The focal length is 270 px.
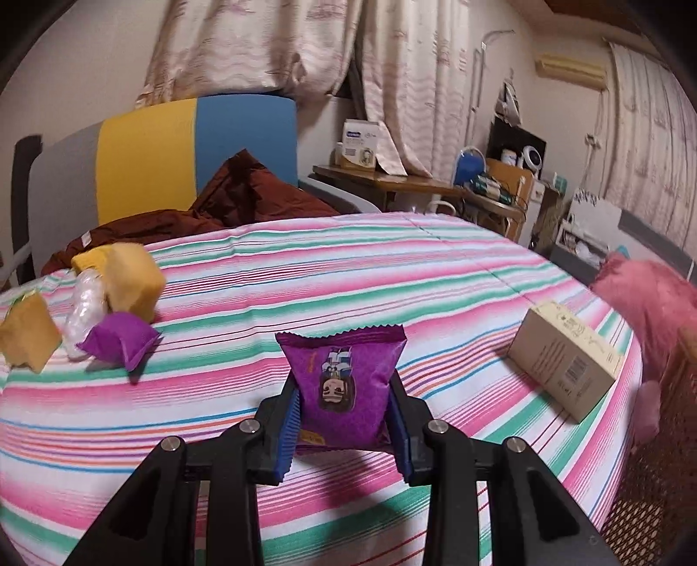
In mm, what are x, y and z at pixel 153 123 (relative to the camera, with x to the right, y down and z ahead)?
(-641, -614, 578)

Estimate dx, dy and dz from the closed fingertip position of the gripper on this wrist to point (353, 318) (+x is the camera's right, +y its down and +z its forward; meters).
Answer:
(0.009, -0.024, 0.101)

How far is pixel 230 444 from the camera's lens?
6.7 cm

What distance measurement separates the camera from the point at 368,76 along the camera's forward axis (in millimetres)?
885

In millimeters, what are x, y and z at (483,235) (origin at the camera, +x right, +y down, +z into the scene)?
(310, -149, 511)

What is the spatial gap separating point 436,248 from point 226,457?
0.407m

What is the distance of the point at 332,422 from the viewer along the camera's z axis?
94 millimetres

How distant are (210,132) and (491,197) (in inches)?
59.82

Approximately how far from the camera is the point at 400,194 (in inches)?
37.07

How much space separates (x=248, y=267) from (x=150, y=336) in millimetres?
149

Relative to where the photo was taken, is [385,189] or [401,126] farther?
[401,126]

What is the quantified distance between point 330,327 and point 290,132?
3.008 feet

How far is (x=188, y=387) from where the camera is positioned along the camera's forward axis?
149 mm

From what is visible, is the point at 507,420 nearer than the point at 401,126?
Yes

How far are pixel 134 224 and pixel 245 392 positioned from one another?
0.831m

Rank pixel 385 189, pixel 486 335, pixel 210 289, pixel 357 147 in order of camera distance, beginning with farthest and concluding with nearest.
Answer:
pixel 357 147
pixel 385 189
pixel 210 289
pixel 486 335

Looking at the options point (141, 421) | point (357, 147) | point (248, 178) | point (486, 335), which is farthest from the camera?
point (357, 147)

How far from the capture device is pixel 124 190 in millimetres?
606

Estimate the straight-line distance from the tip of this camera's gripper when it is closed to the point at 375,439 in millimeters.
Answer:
43

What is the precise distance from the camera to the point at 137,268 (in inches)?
6.69

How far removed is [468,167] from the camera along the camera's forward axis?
1.544 m

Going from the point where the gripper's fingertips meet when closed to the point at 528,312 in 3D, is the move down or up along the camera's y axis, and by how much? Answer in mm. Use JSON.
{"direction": "up", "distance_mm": 30}

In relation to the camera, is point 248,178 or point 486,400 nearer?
point 486,400

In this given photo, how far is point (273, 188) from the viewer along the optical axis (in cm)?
66.5

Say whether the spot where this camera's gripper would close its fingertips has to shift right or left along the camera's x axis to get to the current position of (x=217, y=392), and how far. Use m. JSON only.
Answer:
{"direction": "left", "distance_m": 0.080}

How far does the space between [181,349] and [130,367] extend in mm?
49

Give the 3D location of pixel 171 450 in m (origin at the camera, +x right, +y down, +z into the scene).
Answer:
(-0.051, 0.044, 0.059)
